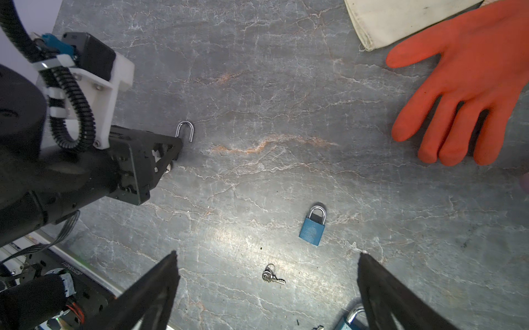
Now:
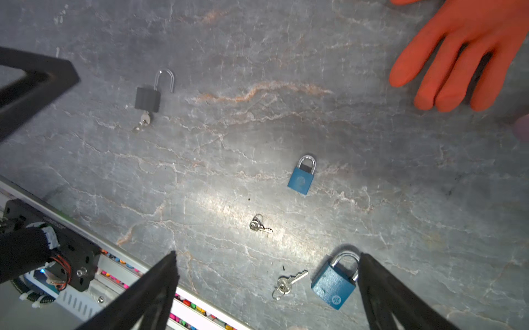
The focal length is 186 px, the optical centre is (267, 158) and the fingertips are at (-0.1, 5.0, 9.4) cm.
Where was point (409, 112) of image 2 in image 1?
[414, 163]
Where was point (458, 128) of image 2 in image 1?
[465, 179]
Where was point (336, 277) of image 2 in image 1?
out of view
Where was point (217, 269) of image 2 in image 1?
[230, 322]
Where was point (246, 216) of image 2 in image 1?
[258, 266]
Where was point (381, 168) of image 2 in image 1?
[392, 218]
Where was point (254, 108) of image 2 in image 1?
[265, 159]
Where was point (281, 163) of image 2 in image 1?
[292, 212]
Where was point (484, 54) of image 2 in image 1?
[481, 113]
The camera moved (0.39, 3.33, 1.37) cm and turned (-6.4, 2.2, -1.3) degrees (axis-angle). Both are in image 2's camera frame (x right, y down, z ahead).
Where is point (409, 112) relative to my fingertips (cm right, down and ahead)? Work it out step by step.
Same point in image 1: (414, 163)
Lens distortion: small, but non-square pixels can throw off triangulation
Depth by eye ≈ 20.4 cm
Right of the camera ≈ 15.6 cm
Down from the camera ≈ -4.8 cm
Offset = (right, down, depth) − fingertips = (15.6, -4.8, 20.4) − (-0.1, 5.0, 9.4) = (15.7, -9.8, 11.0) cm
Would the fingertips close on that exact spot? no
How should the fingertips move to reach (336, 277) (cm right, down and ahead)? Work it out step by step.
Same point in image 1: out of view, so can't triangulate
Depth by eye ≈ 20.9 cm
Right of the camera ≈ 7.8 cm
Down from the camera ≈ 12.6 cm
Offset = (right, down, depth) − fingertips = (7.8, 12.6, 20.9) − (-0.1, 5.0, 9.4) = (7.9, 7.6, 11.5) cm
Would the fingertips close on that exact spot? no
